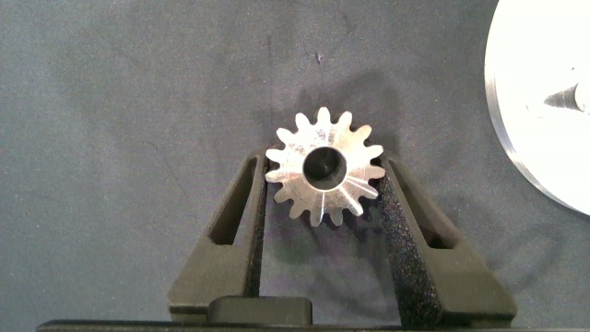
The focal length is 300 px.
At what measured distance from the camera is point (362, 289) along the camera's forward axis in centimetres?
13.9

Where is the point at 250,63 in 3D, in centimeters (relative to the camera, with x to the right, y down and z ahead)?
(-1.9, -4.4, 12.7)

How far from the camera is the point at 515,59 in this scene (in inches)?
4.59

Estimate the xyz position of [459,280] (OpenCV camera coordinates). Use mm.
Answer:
(38, 27, 69)

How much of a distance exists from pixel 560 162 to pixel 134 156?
18.3 cm

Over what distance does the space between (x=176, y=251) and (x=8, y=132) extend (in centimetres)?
9.5

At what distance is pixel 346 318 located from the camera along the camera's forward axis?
0.14 meters

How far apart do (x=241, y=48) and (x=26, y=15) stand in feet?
0.31

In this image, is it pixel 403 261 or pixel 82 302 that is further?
pixel 82 302

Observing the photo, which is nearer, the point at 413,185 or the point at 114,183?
the point at 413,185

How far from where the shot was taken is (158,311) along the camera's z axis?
0.480 ft

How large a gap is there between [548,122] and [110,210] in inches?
7.67

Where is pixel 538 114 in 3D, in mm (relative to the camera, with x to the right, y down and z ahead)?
(98, -21, 119)

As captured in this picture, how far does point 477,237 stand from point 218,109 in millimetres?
129

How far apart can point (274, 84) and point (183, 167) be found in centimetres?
5.5

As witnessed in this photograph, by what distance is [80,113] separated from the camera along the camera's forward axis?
134mm

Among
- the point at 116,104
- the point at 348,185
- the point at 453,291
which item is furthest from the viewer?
the point at 116,104

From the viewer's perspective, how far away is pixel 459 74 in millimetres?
123

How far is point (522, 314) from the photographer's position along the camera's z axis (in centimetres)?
13.8

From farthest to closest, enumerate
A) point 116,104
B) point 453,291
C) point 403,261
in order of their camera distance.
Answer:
point 116,104
point 403,261
point 453,291

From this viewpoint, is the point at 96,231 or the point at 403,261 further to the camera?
the point at 96,231

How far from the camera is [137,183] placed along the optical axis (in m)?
0.14

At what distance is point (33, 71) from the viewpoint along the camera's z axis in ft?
0.44
